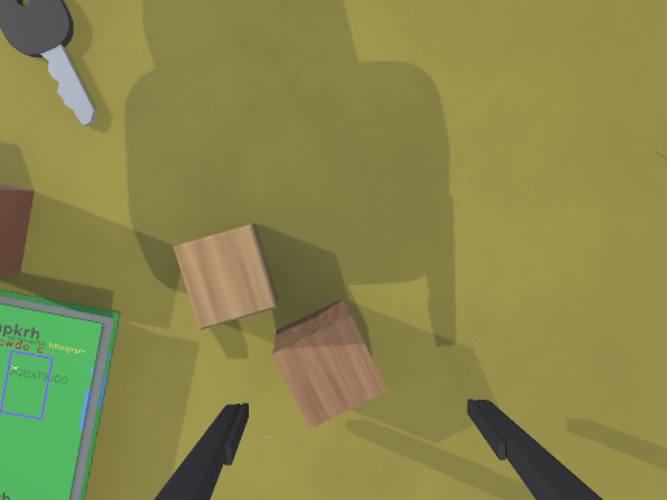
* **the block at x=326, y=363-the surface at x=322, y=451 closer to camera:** block at x=326, y=363
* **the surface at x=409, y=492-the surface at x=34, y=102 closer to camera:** surface at x=34, y=102
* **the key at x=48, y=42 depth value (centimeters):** 15
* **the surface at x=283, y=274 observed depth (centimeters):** 16
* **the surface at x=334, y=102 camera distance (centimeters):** 16
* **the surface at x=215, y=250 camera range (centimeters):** 14
